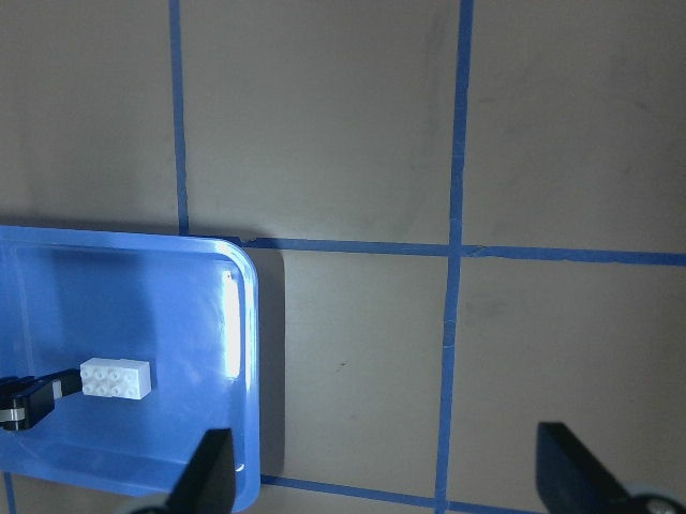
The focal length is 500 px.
Question: Tell me how far it is between the spot at pixel x=133, y=424 and the spot at pixel x=324, y=140.
(A) 1.053 m (B) 0.351 m (C) 1.824 m (D) 0.608 m
Answer: B

Question: Tell me the distance from the viewpoint to the spot at pixel x=272, y=236.
(A) 0.290 m (B) 0.445 m
Answer: B

Question: As seen in the photo, which lies farther from the camera: the spot at pixel x=579, y=178 or the spot at pixel x=74, y=135?
(A) the spot at pixel x=74, y=135 (B) the spot at pixel x=579, y=178
Answer: A

Question: Range to the spot at pixel x=324, y=140?
(A) 0.419 m (B) 0.773 m (C) 1.425 m (D) 0.227 m
Answer: A

Question: Taking depth into account, what's the distance between the spot at pixel x=579, y=178 and the spot at pixel x=353, y=228?
(A) 0.598 m (B) 0.183 m (C) 0.403 m (D) 0.271 m
Answer: B

Question: Please tell me the depth of the spot at pixel x=157, y=282 as seen from the camera.
(A) 0.476 m (B) 0.327 m
Answer: A

